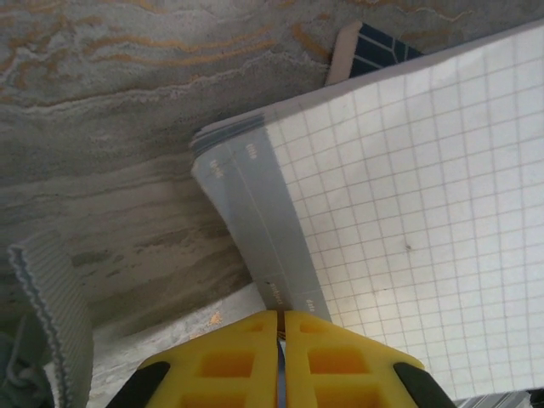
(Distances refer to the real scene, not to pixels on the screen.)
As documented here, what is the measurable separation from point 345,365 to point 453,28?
113 millimetres

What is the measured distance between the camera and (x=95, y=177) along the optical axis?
0.245 ft

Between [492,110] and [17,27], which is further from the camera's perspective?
[492,110]

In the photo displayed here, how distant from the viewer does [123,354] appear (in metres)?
0.09

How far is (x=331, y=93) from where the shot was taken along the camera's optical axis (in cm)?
8.3

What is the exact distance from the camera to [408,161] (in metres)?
0.09

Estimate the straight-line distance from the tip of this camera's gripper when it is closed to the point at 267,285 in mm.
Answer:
12

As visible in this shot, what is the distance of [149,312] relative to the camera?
0.296 feet

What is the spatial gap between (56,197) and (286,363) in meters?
0.06

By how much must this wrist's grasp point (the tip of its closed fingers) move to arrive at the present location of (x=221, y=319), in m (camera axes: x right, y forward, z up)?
(-0.017, 0.009, -0.001)

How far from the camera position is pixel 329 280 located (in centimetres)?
9.9

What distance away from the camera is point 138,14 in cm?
7.0

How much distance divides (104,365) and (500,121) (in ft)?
0.41

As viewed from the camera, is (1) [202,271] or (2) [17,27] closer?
(2) [17,27]

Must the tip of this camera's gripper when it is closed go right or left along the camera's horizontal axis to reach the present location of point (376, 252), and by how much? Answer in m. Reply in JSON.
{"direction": "right", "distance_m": 0.029}

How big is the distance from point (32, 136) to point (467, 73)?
10.1 centimetres

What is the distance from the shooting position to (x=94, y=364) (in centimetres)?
8.7

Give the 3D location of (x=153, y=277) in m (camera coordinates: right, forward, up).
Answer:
(-0.031, 0.087, -0.019)

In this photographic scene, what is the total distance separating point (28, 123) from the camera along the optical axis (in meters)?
0.07

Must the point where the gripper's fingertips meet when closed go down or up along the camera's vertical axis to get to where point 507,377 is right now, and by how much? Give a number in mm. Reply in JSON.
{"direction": "down", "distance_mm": 25}

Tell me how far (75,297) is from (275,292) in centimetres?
5.1

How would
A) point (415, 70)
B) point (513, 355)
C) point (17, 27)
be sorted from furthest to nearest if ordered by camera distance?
point (513, 355)
point (415, 70)
point (17, 27)

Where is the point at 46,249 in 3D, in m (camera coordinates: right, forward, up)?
(-0.047, 0.069, -0.009)

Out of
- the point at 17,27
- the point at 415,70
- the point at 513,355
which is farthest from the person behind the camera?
the point at 513,355

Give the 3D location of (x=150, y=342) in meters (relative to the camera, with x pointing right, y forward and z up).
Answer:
(-0.033, 0.093, -0.039)

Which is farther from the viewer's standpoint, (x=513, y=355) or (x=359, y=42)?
(x=513, y=355)
